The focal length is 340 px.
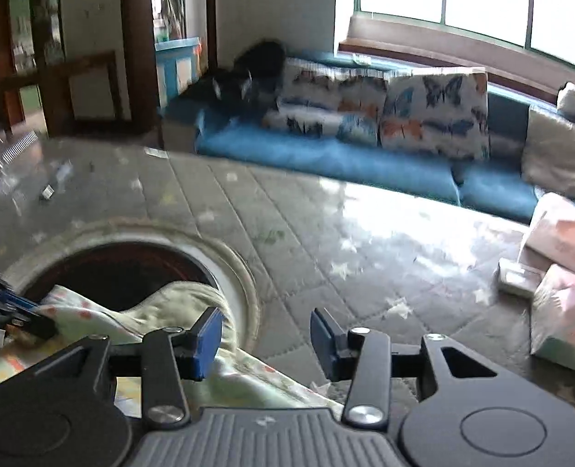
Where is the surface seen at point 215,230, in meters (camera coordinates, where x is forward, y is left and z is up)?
(0.329, 0.070, 0.003)

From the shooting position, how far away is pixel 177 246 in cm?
31.1

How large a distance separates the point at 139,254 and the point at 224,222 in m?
0.091

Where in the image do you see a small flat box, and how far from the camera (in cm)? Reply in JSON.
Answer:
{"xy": [517, 278], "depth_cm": 27.5}

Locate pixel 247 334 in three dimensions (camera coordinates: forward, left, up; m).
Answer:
(0.235, 0.028, -0.072)

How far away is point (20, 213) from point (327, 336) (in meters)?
0.445

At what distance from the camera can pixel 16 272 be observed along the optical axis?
0.898 feet

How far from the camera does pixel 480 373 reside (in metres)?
0.069

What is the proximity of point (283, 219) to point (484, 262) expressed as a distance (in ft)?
0.676

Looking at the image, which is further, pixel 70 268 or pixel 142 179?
pixel 142 179

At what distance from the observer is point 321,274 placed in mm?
281

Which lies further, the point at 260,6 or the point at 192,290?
the point at 260,6

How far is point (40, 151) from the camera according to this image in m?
0.506

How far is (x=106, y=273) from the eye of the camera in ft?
0.922

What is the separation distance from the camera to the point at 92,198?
1.243 feet

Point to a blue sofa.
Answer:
[334, 159]

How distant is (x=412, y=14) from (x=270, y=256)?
6.412ft

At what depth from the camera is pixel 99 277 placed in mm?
276

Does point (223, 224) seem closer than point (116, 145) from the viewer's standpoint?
Yes
